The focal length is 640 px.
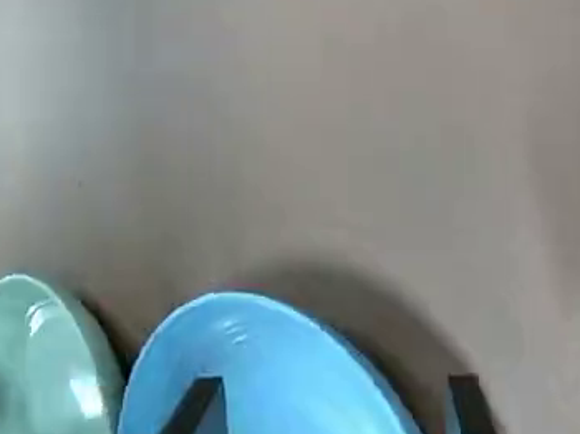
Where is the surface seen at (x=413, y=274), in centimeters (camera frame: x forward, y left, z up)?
(23.2, -4.5, -2.1)

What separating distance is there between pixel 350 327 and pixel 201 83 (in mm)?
143

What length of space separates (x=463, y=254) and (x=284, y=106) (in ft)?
0.347

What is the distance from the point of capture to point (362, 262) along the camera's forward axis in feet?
0.817

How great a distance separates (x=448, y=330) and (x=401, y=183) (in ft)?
0.183

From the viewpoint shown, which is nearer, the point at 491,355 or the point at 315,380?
the point at 491,355

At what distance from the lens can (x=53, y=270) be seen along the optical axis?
0.424 metres

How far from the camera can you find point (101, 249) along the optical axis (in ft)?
1.260

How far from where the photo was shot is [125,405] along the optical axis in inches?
12.54

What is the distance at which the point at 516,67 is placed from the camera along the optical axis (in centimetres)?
20.1

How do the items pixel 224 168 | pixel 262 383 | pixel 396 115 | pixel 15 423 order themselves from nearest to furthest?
pixel 396 115, pixel 262 383, pixel 224 168, pixel 15 423

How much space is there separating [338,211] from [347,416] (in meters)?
0.078

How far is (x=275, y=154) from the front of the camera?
0.282 meters

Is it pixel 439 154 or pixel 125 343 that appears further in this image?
pixel 125 343

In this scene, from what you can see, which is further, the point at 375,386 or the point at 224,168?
the point at 224,168

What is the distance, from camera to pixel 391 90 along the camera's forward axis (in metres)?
0.237

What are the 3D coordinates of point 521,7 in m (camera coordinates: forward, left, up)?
(0.199, -0.075, 0.069)

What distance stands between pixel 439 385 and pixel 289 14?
164 millimetres

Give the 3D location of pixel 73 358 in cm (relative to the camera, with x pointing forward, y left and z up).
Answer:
(39.5, 12.3, -8.1)

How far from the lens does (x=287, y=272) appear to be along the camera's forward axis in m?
0.278

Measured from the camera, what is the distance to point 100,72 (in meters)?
0.385

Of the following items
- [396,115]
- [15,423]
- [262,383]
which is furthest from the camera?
[15,423]

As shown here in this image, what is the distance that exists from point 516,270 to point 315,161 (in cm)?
9.7
